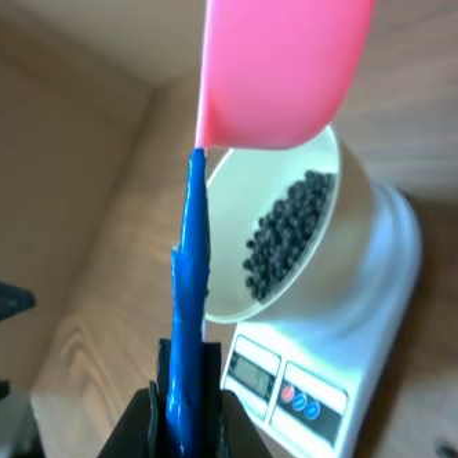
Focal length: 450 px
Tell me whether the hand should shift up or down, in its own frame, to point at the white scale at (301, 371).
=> down
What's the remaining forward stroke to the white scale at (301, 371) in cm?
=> 20.0
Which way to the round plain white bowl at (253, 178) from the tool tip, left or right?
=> right
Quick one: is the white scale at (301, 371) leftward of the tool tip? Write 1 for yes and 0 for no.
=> 0
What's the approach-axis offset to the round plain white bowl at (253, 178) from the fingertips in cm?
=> 31.5
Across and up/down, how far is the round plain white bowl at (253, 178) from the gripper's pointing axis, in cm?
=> right 5.5, then down 3.8
